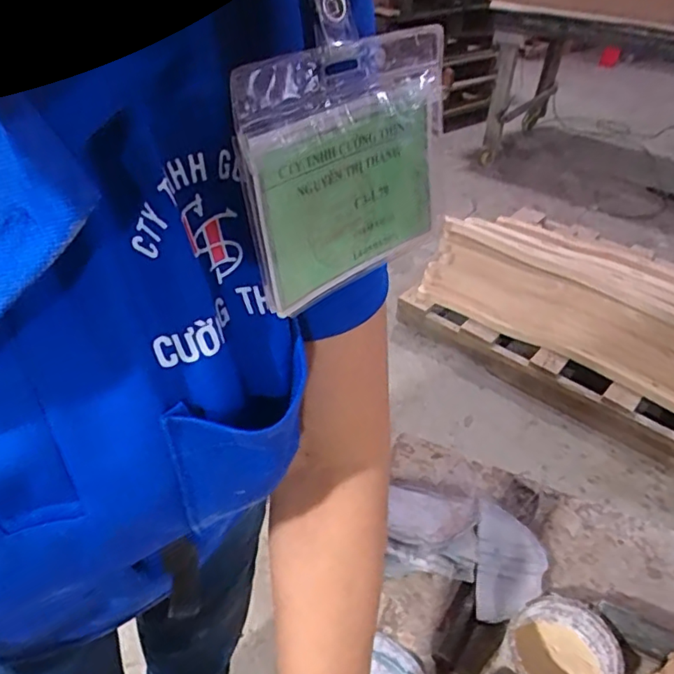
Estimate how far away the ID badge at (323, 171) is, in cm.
19.9
